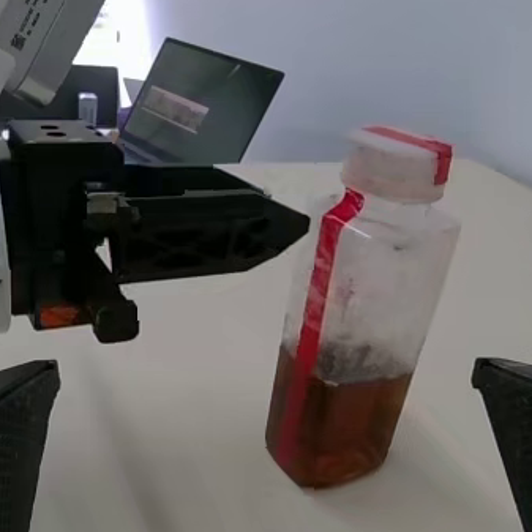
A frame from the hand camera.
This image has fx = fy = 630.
Estimate the physical length of the bottle at 376,258 from the picture. I need it in inches.
6.2
Set the gripper width for the bottle at 376,258: how wide is it? I need it in inches.
2.4
Roughly how far is the bottle at 376,258 from the drink at 348,422 in the actual scene? I need it in inches.
3.1
